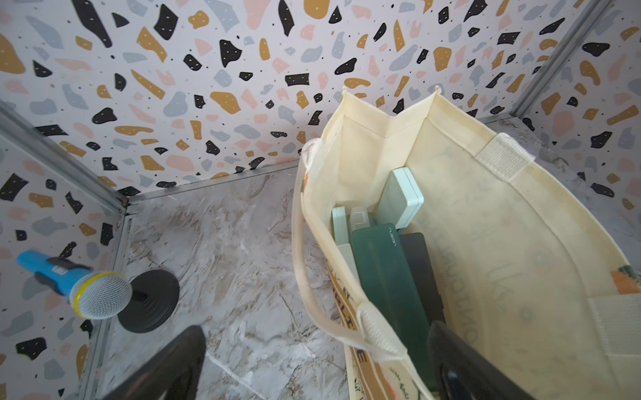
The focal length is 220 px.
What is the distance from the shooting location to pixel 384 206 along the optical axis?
379 mm

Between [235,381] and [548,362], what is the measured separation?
42.1 centimetres

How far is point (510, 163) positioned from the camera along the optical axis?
0.22 meters

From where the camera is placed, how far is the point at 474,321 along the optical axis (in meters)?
0.29

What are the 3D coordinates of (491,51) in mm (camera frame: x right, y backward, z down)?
(423, -541, -357)

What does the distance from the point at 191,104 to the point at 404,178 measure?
1.432 feet

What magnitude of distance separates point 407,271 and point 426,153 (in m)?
0.15

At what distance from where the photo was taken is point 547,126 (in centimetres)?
66.1

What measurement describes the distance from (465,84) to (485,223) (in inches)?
20.04

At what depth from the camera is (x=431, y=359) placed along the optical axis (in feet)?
0.29

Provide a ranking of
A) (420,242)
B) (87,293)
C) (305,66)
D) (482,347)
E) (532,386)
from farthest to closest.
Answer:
(305,66)
(420,242)
(482,347)
(87,293)
(532,386)

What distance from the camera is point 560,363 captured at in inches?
7.70

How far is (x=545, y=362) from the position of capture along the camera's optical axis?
0.21 metres

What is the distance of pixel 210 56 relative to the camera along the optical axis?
401 millimetres

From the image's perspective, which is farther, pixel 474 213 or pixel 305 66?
pixel 305 66

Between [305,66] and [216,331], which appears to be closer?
[216,331]

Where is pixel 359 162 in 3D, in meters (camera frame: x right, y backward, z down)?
(0.060, -0.317, -0.060)
